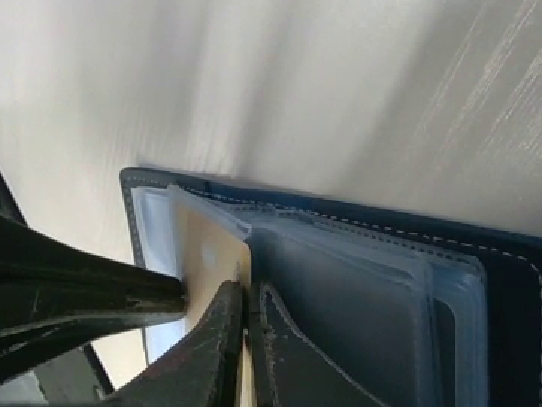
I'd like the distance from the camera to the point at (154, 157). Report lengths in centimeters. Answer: It's about 19.4 centimeters away.
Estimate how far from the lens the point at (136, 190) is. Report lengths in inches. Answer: I'd say 8.1 inches.
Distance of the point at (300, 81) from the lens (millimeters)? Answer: About 128 millimeters.
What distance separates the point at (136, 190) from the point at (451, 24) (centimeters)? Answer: My estimate is 13.6 centimeters.
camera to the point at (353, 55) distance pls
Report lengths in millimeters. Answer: 114 millimeters.
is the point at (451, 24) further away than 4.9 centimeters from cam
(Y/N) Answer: Y
